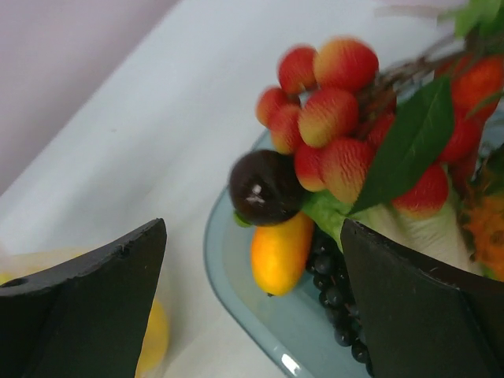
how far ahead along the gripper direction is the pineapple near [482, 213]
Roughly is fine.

roughly 3 cm

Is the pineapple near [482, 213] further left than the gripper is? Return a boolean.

false

